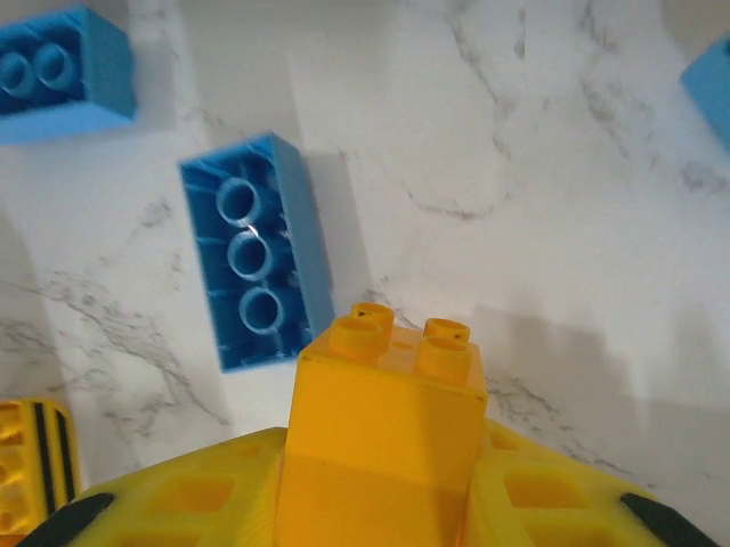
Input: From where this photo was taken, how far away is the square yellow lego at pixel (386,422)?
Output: Depth: 7.1 centimetres.
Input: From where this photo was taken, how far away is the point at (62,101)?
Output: Depth: 14.9 centimetres.
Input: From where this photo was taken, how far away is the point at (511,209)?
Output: Depth: 13.1 centimetres.
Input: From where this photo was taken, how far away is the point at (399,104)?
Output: Depth: 13.8 centimetres.
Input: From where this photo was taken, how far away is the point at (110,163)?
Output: Depth: 16.6 centimetres.
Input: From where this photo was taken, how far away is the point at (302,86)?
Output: Depth: 14.6 centimetres.
